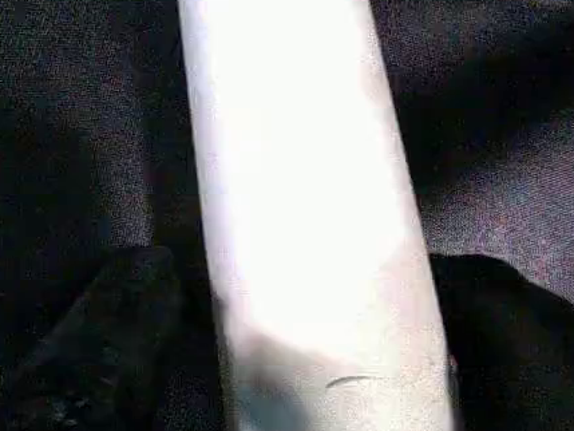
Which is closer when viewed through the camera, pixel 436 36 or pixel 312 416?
pixel 312 416

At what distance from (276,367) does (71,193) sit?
0.06m

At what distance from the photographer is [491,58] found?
0.12 meters

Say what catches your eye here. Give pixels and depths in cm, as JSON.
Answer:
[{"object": "leg", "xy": [305, 224], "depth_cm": 7.9}]

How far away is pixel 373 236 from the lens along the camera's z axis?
3.16 inches

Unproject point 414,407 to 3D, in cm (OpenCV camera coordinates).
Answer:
(1.8, 2.7, 7.4)

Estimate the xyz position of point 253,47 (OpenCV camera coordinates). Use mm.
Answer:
(-5, -27, 87)

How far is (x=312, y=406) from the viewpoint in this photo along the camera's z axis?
0.239 ft

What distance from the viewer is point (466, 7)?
4.69 inches

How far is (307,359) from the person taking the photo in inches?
2.91

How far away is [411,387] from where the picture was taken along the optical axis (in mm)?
75

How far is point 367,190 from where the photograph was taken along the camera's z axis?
8.3 centimetres

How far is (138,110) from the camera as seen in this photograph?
0.358 feet
